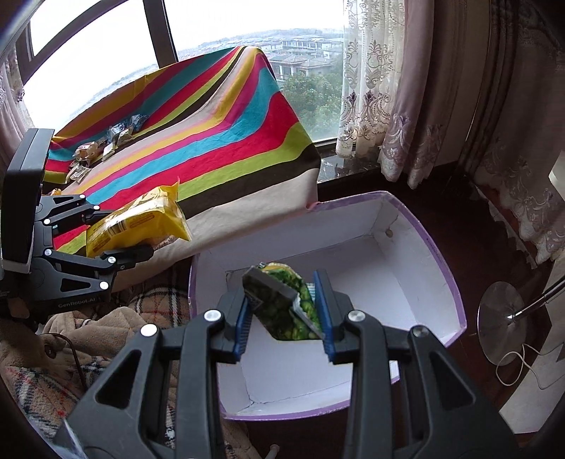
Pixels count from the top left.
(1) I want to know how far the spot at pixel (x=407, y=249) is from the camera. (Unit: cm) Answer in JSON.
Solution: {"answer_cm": 32.7}
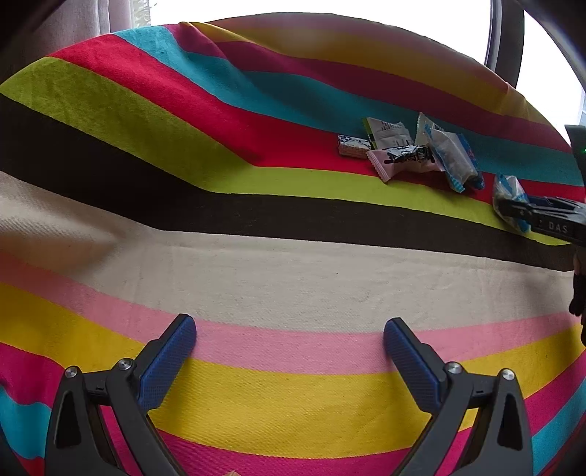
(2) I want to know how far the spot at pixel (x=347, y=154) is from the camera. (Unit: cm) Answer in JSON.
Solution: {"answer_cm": 20.5}
